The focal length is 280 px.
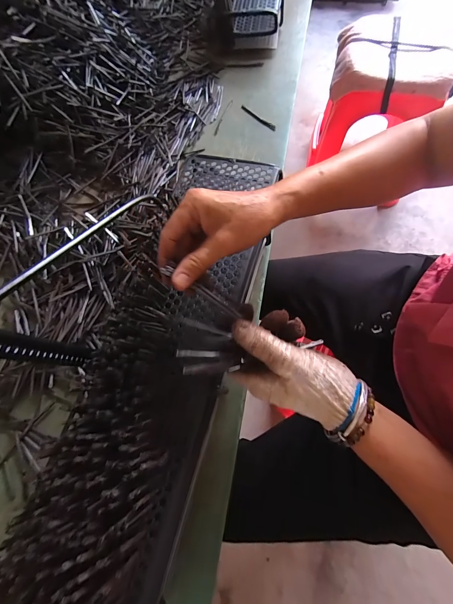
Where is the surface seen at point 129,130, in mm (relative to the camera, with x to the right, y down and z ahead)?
(-190, -342, 522)

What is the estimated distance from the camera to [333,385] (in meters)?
0.242

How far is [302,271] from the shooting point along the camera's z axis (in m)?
0.493

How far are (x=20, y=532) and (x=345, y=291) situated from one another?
0.447 metres

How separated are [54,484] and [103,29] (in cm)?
75.0

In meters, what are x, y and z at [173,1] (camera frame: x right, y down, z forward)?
(-0.142, -0.811, 0.654)

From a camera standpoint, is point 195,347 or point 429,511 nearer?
point 429,511

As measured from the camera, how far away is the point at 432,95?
0.681 m

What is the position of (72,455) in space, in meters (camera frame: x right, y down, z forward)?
(-0.137, 0.133, 0.285)

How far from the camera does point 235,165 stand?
0.392 m

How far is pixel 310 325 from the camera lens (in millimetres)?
451

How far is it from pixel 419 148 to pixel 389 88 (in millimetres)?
649

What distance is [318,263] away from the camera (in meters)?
0.486

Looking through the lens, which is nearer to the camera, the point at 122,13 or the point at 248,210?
the point at 248,210

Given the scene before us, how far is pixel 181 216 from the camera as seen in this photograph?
23.5cm

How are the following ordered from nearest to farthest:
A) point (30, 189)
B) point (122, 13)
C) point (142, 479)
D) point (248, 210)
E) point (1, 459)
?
point (248, 210)
point (142, 479)
point (1, 459)
point (30, 189)
point (122, 13)

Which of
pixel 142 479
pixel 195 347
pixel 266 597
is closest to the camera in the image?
pixel 142 479

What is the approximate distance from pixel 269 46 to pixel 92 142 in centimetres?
44.2

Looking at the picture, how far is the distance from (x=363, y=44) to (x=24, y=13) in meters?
0.842

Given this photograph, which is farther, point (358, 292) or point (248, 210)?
point (358, 292)

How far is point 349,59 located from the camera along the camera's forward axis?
703mm

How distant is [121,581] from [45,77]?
0.705 metres

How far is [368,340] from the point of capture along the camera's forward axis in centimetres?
40.7
